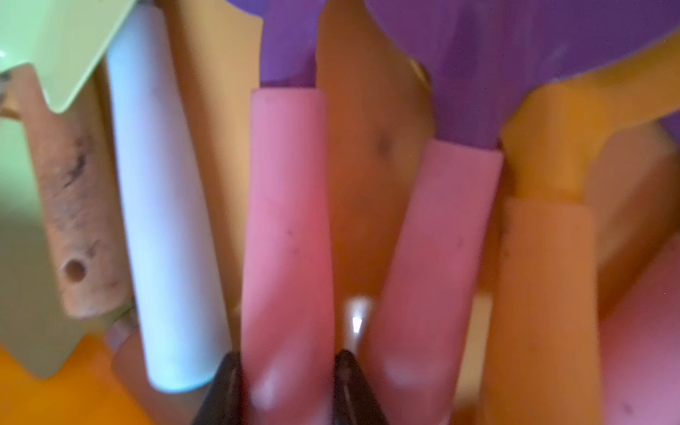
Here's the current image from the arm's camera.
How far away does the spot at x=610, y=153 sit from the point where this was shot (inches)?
roughly 3.7 inches
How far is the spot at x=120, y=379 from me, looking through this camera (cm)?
roughly 12.0 centimetres
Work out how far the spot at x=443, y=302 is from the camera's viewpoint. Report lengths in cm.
roughly 8.5 centimetres
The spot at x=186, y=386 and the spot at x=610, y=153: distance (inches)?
roughly 4.9 inches
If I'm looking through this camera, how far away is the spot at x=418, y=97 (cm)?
roughly 9.6 centimetres
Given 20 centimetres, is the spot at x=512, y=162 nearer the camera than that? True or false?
true
